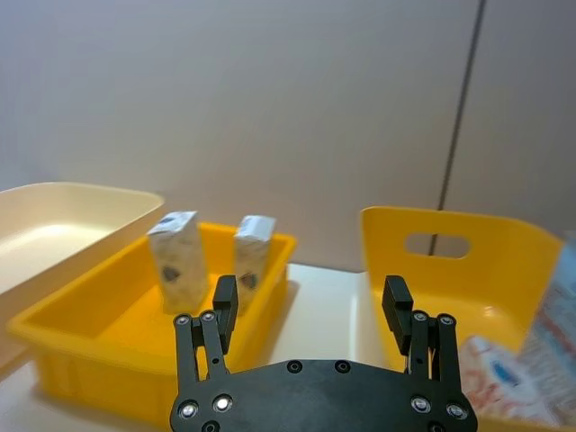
Roughly how far is the spot at x=183, y=65 from the spot at x=402, y=342 in the actual scene? (in cm) Just the number.
45.6
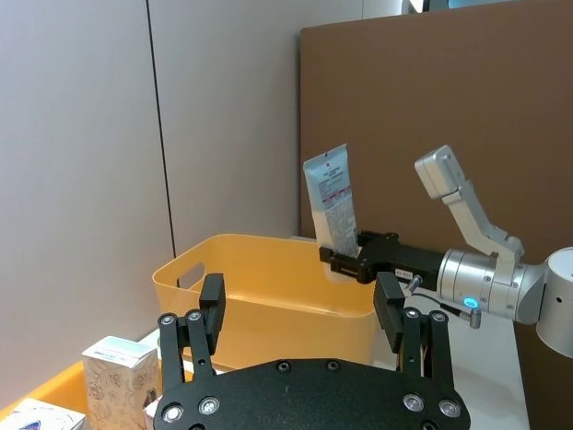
Roughly how far is the spot at x=316, y=302 from the brown board seen at x=437, y=132 in the actual scene? (in cm) Just the number.
43.4
